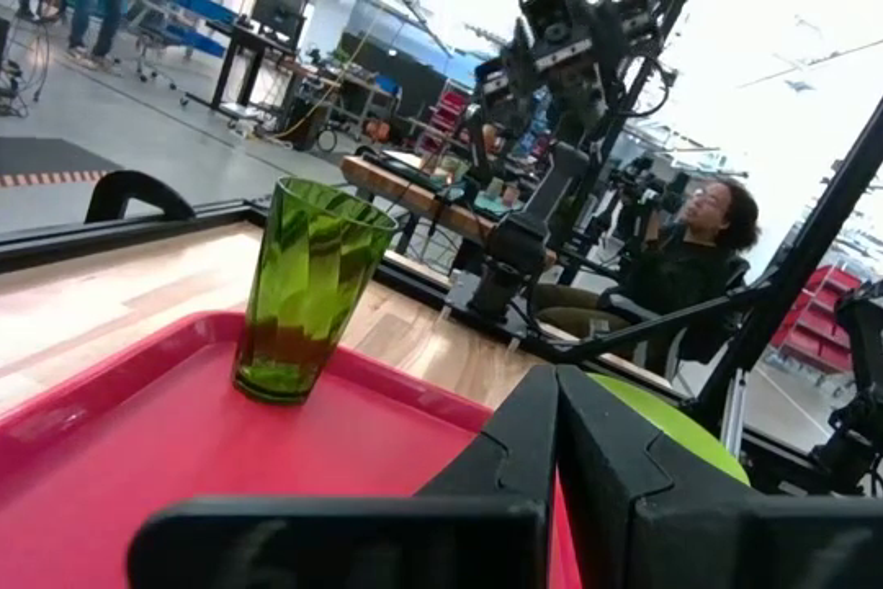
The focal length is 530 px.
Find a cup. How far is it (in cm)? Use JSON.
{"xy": [327, 234], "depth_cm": 36.4}
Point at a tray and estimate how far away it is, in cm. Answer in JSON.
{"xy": [144, 436], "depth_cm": 31.9}
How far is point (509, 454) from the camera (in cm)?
6.8
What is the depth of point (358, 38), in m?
5.31
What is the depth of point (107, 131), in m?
3.44
